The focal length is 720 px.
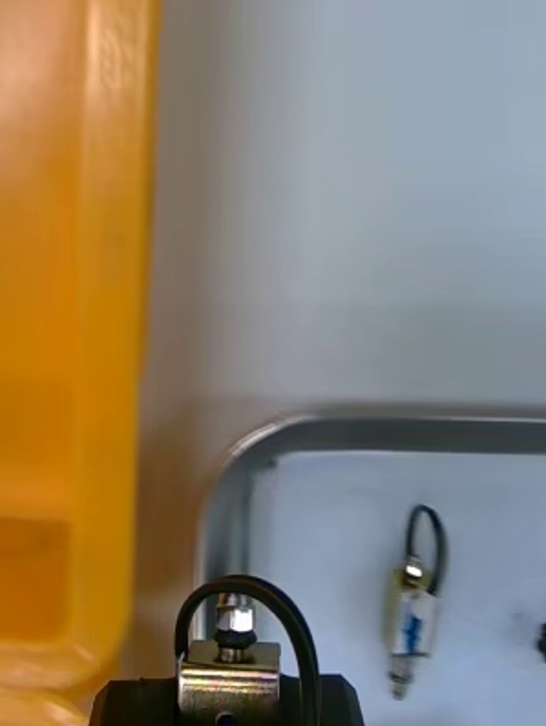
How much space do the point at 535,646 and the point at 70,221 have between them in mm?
234

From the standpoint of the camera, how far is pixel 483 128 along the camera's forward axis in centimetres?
23.5

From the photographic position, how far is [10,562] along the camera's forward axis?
232 millimetres

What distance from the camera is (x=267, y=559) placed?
263 mm

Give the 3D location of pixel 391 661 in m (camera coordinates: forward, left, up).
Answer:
(0.273, -0.045, -0.113)

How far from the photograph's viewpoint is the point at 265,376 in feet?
0.821

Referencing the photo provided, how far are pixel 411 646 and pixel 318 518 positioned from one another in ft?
0.186

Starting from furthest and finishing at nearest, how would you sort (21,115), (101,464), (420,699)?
(420,699) → (21,115) → (101,464)

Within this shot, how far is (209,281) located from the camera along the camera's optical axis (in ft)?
0.791

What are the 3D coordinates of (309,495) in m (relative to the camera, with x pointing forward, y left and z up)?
(0.259, -0.013, -0.047)

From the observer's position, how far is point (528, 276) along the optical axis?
0.248 m

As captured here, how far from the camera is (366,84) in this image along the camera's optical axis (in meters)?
0.230

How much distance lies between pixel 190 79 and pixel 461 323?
0.397ft

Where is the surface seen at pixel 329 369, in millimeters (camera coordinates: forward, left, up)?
(251, -19, -2)

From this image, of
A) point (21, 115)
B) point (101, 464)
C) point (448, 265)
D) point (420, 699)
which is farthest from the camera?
point (420, 699)

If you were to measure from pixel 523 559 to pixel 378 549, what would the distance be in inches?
2.14

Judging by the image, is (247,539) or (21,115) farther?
(247,539)

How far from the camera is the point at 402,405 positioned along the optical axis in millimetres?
256

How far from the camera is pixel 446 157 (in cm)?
23.7

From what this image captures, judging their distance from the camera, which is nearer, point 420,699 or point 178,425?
point 178,425

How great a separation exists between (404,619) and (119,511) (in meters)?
0.123

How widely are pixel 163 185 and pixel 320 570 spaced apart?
5.85 inches

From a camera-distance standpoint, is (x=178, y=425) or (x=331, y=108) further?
(x=178, y=425)
